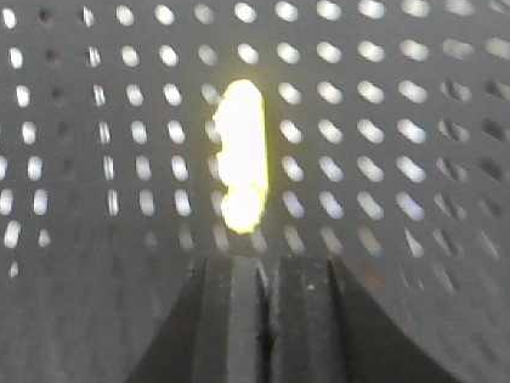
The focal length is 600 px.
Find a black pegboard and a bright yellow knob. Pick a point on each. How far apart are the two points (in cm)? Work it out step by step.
Black pegboard: at (462, 51), depth ≈ 22.1 cm
Bright yellow knob: at (241, 153), depth ≈ 22.3 cm
Difference in the image plane ≈ 8.9 cm
Depth difference = 22.3 - 22.1 = 0.2 cm
Straight-line distance = √(difference in the image plane² + depth difference²) = √(8.9² + 0.2²) = 8.9 cm
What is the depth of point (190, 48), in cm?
23.4
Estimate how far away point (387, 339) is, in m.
0.080
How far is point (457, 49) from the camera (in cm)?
22.1
